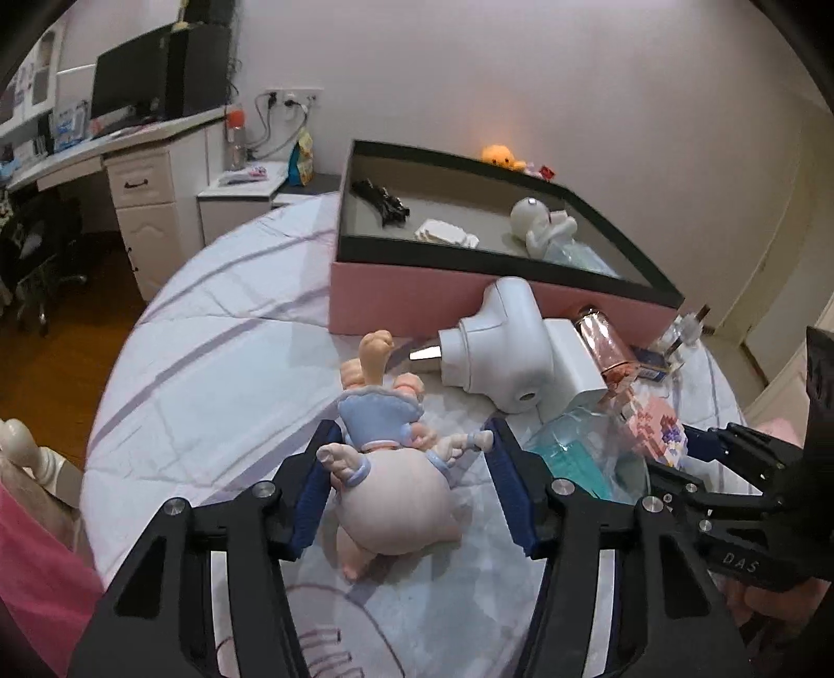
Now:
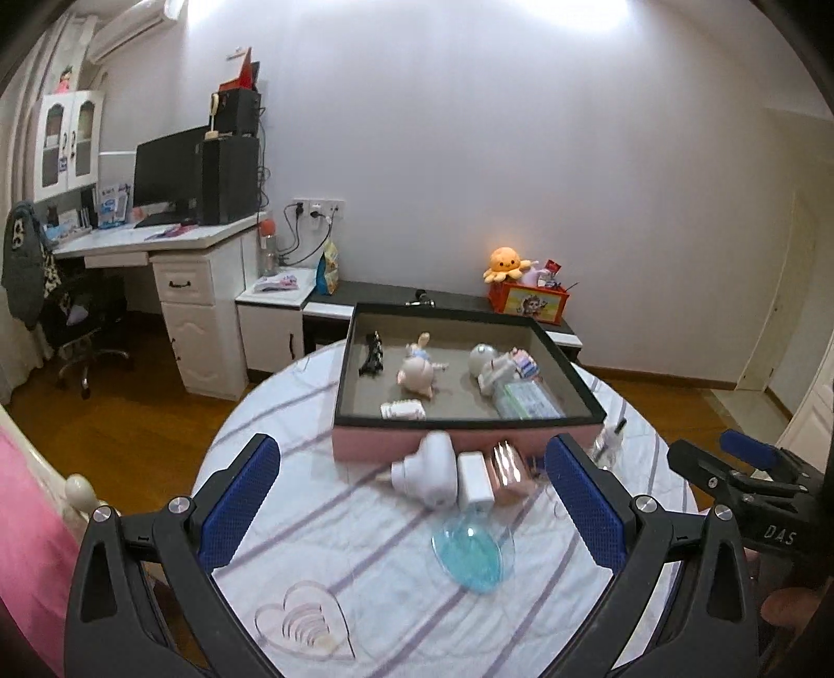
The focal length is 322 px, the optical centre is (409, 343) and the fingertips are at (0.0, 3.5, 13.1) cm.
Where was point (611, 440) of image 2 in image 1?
[688, 330]
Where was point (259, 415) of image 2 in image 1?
[208, 274]
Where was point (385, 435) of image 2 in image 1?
[427, 280]
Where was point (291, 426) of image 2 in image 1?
[257, 285]
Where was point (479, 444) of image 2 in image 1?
[562, 307]
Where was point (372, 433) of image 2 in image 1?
[404, 276]
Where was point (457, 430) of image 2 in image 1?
[533, 281]
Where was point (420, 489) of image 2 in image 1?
[498, 373]
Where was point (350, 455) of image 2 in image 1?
[359, 322]
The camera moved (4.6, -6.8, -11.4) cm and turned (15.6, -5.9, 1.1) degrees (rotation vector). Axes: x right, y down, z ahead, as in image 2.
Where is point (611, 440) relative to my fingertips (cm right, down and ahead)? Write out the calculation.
Same point in image 1: (688, 330)
Lens distortion: too large to triangulate
Estimated depth ≈ 27.7 cm
Right of the camera ≈ 21.1 cm
Down from the camera ≈ 10.1 cm
From the fingertips = (right, down, depth) − fingertips = (21.1, 10.1, 27.7) − (0.0, 3.5, 13.1) = (21.1, 6.6, 14.6) cm
Would closing now pinch that exact spot? no
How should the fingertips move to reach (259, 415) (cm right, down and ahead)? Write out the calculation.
Same point in image 1: (208, 274)
Lens distortion: too large to triangulate
Estimated depth ≈ 31.6 cm
Right of the camera ≈ -16.3 cm
Down from the camera ≈ 7.8 cm
From the fingertips = (right, down, depth) − fingertips = (-16.3, 7.8, 31.6) − (0.0, 3.5, 13.1) = (-16.3, 4.3, 18.5) cm
Would closing now pinch that exact spot? no
